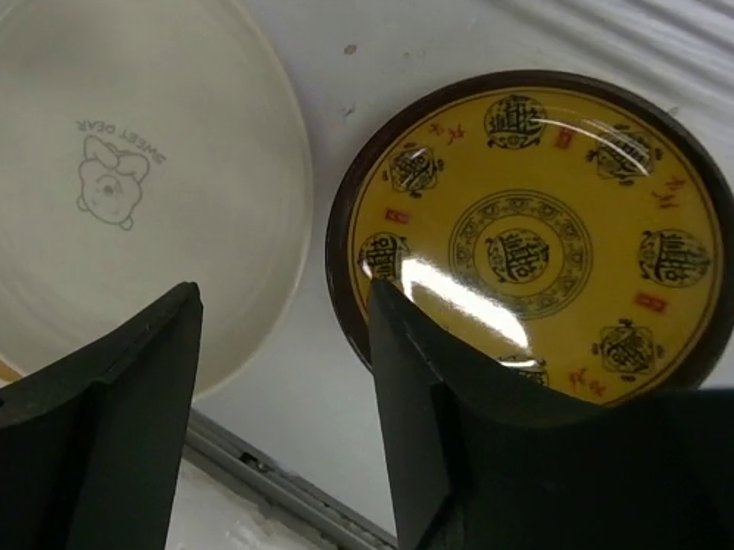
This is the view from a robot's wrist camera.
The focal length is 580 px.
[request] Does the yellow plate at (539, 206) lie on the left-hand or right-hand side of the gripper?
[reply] right
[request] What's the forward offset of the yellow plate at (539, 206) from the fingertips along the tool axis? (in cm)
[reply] 6.7cm
